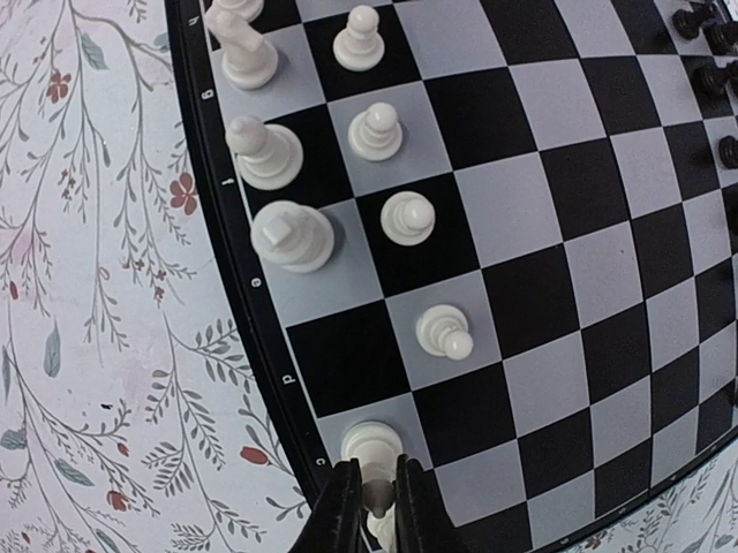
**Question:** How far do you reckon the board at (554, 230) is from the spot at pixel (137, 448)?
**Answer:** about 18 centimeters

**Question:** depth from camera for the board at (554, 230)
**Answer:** about 12 centimeters

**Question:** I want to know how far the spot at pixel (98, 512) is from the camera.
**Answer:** about 13 centimeters

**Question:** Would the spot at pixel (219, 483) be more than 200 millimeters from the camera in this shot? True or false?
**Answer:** false

